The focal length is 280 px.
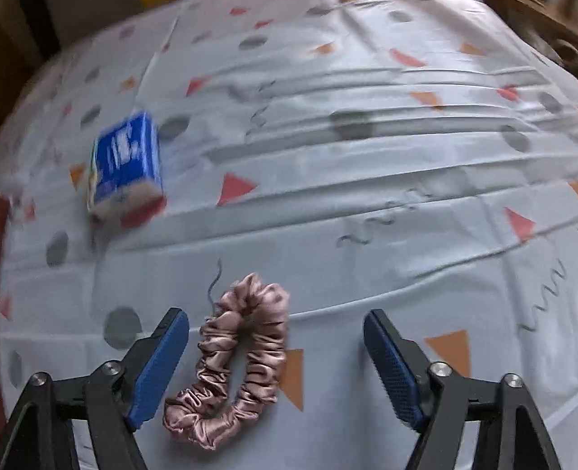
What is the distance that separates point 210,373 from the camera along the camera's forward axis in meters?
0.108

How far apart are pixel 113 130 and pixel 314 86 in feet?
0.528

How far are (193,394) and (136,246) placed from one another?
99mm

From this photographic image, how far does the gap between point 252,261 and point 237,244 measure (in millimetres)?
13

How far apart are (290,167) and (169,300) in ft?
0.342

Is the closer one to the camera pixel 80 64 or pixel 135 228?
pixel 135 228

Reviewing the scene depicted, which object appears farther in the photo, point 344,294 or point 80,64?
point 80,64

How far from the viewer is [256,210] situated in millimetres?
155

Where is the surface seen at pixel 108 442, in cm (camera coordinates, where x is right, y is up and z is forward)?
(-4.0, -4.7, 3.9)

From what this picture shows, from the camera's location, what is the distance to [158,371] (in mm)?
77

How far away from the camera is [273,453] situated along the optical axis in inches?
3.94

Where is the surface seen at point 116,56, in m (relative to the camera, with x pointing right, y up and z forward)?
(-0.279, 0.296, 0.319)

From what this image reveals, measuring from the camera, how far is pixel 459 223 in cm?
13.7

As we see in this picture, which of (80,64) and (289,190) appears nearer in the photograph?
(289,190)

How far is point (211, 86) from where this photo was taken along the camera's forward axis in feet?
0.705

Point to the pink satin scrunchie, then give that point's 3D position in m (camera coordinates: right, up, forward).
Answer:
(232, 366), at (-0.025, -0.060, 0.115)

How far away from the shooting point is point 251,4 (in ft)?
0.971

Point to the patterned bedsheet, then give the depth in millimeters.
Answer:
(367, 192), 152 millimeters

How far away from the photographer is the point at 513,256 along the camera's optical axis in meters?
0.124

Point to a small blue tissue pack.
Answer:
(126, 165)
